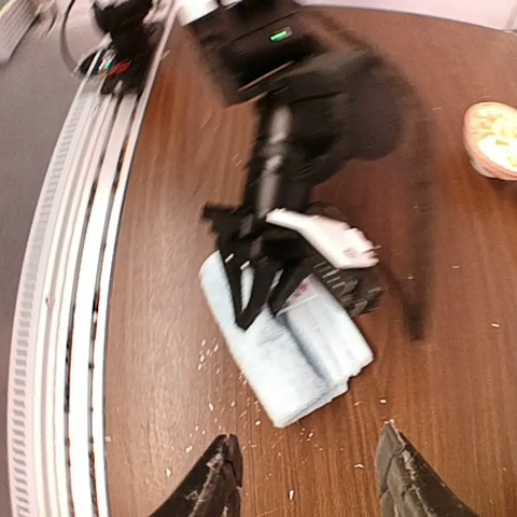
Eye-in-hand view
Straight-line range from the fingertips to the light blue towel at (297, 358): 9.0in.
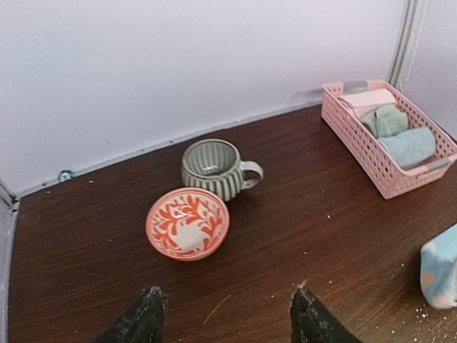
Straight-line range from the fingertips to the pink basket at (392, 181): 15.5in.
